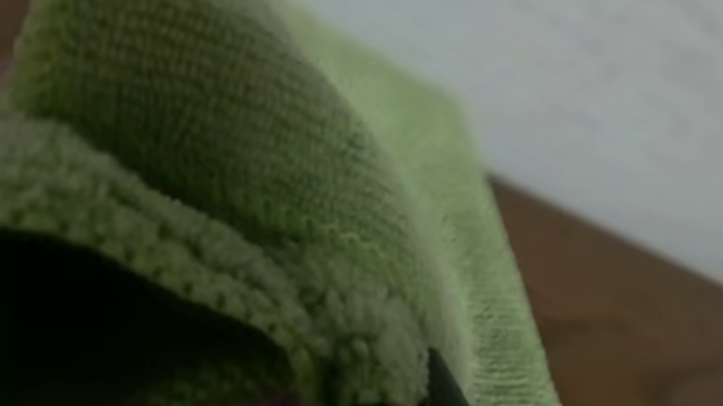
Query: Need depth of the white wall near x=685, y=8 from the camera.
Result: 30.3 centimetres
Query: Need depth of the spot at pixel x=689, y=42 from the camera.
Result: 31.9 centimetres
Query: Need depth of the spot at pixel x=594, y=140 from the camera.
Result: 38.8 centimetres
Query: Need depth of the spot at pixel x=699, y=56 from the camera.
Result: 32.7 centimetres
